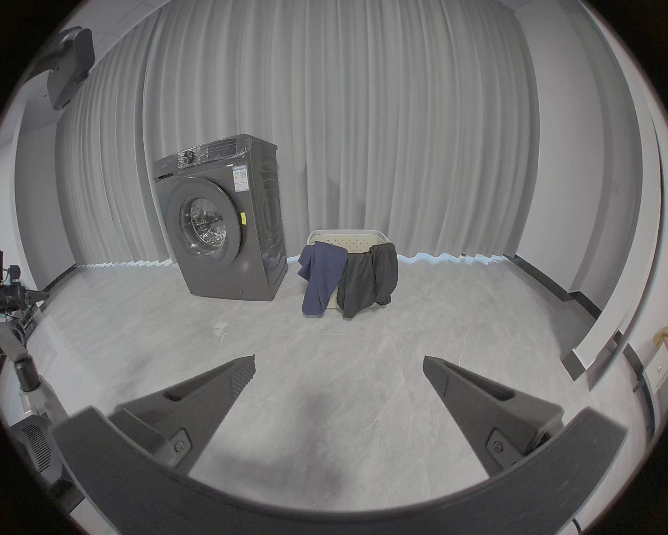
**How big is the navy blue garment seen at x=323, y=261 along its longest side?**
34.4 cm

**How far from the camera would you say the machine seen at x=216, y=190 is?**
66.5 cm

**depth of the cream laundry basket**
101.0 cm

